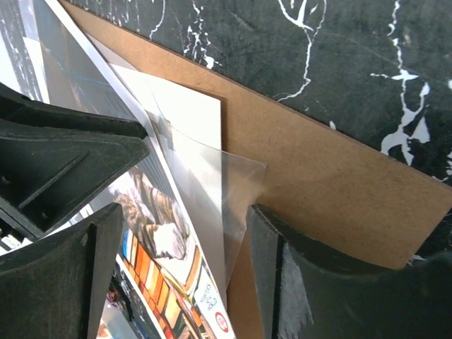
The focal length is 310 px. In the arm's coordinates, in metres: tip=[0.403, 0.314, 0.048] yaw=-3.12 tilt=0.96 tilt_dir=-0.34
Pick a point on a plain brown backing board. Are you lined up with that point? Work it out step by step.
Plain brown backing board: pixel (366, 204)
Going straight down, the gripper lands at: (225, 188)
Gap right in the picture ≈ 0.067 m
Gap up in the picture ≈ 0.031 m, after correcting for the viewing angle (in raw pixels, the point is below the landing spot)
Picture right, in the arm's axes = (cos(yaw), sin(yaw)) = (cos(-3.12), sin(-3.12)) = (-1.000, -0.022)
Picture up, in the arm's axes = (-sin(yaw), cos(yaw)) = (0.022, -1.000)
Move = gap right × picture right + gap up × picture up = 0.067 × (-1.000, -0.022) + 0.031 × (0.022, -1.000) = (-0.066, -0.032) m
New position = tip + move = (0.403, 0.314) + (-0.066, -0.032) = (0.337, 0.282) m
Length of the move = √((-0.066)² + (-0.032)²) = 0.073 m
Lined up (within 0.02 m)? 0.073 ≥ 0.02, so no
